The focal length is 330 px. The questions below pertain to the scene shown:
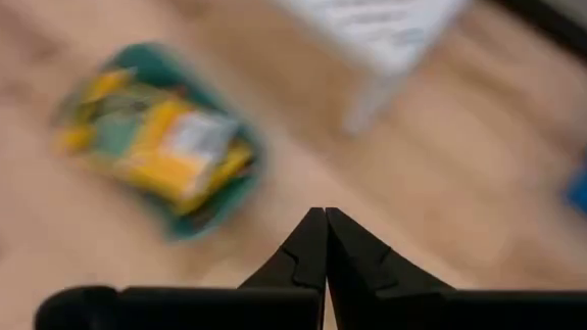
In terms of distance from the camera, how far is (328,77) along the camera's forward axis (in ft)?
1.067

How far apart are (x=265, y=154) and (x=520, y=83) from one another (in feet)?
0.852

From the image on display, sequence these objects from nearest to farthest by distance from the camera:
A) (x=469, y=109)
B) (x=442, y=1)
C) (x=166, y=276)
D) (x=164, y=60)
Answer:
(x=442, y=1)
(x=164, y=60)
(x=166, y=276)
(x=469, y=109)

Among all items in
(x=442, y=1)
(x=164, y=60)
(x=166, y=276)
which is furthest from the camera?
(x=166, y=276)

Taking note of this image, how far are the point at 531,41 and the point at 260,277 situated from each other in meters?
0.397

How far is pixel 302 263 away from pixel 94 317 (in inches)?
1.59

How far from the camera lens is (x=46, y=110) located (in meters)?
0.316

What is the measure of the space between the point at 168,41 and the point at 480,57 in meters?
0.313

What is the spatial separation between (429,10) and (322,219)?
0.151m

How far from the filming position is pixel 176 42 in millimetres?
332

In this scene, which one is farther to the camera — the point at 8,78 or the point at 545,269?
the point at 8,78

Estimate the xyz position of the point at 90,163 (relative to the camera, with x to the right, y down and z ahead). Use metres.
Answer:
(-0.188, -0.001, 0.306)

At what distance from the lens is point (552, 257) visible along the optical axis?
291mm

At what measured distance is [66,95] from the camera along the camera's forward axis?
32.0 cm

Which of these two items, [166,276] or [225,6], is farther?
[225,6]

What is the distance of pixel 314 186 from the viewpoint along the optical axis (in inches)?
11.92

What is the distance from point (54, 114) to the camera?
1.034 feet

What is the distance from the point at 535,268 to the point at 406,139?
0.158m

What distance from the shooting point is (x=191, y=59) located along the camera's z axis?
32.8cm

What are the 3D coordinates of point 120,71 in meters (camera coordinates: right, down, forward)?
(-0.142, -0.077, 0.271)

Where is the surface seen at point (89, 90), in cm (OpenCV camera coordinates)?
(-16.1, -5.9, 26.0)

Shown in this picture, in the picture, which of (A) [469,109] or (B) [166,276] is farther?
(A) [469,109]

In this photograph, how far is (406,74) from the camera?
0.326 metres
